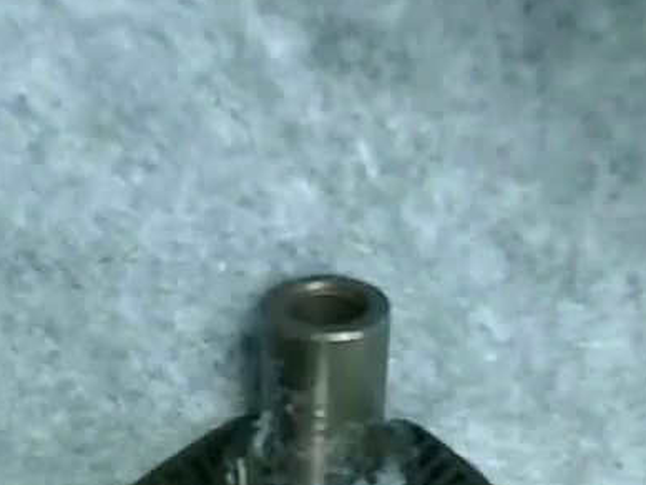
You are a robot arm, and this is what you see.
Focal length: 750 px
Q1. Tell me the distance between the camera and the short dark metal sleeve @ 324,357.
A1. The camera is 0.095 m from the short dark metal sleeve @ 324,357.

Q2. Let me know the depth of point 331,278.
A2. About 0.106 m.

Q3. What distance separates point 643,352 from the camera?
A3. I'd say 0.108 m.

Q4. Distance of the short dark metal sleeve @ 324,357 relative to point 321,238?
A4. Close to 0.018 m.

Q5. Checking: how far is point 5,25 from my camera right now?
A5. Depth: 0.096 m.

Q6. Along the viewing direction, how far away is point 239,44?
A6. About 0.095 m from the camera.

